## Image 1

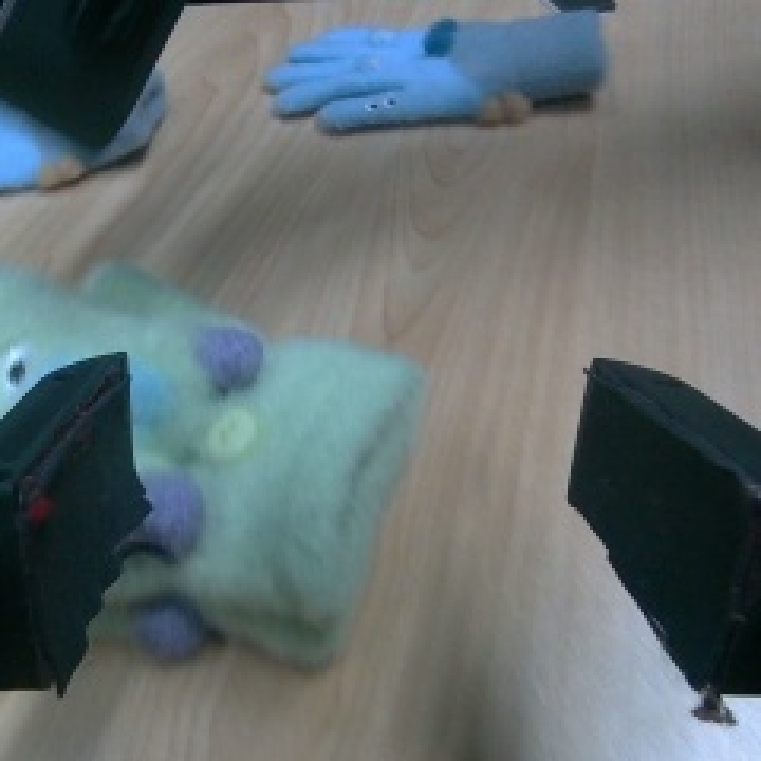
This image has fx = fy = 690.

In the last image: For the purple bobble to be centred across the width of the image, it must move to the right.
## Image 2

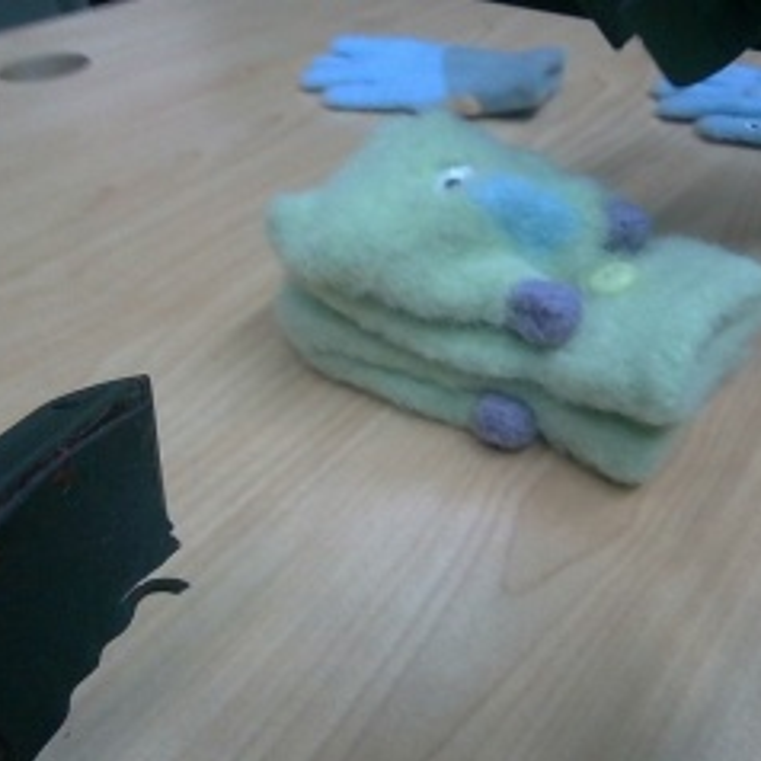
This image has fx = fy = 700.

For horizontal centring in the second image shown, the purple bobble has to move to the left.
